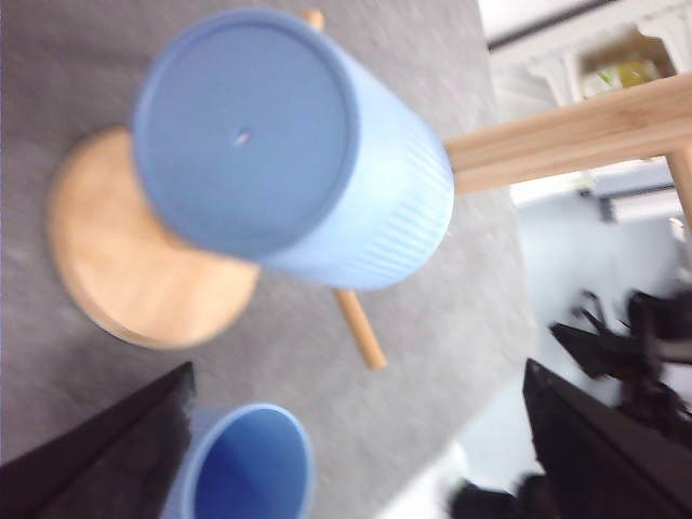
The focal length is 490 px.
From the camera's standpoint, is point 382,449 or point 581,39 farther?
point 581,39

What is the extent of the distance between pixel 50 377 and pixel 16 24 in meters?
0.215

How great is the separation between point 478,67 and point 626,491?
87.4 centimetres

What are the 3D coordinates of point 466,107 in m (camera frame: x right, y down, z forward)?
(0.172, -0.245, 0.797)

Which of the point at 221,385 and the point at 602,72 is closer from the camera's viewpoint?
the point at 221,385

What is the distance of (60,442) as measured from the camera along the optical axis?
0.086m

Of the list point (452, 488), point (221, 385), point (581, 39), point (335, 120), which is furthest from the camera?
point (581, 39)

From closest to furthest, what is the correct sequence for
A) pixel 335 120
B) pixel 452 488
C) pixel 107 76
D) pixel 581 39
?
1. pixel 335 120
2. pixel 107 76
3. pixel 452 488
4. pixel 581 39

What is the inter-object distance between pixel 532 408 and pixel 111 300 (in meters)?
0.276

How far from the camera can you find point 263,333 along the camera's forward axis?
415mm

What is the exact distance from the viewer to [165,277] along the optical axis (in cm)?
33.9

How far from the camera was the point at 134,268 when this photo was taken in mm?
322

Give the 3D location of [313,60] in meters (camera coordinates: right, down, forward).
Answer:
(-0.011, -0.046, 0.113)

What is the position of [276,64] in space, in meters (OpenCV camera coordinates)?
(-0.019, -0.045, 0.114)

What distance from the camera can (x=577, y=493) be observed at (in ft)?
0.312

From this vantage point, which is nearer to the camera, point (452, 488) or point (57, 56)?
point (57, 56)

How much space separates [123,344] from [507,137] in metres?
0.271

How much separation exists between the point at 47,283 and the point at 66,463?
0.256 meters

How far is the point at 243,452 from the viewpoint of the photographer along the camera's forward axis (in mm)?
318

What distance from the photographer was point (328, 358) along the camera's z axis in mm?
472

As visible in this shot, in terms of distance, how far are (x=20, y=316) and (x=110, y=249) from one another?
0.062 meters

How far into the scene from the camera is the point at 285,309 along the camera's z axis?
43.9cm

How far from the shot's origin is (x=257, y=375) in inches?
15.92
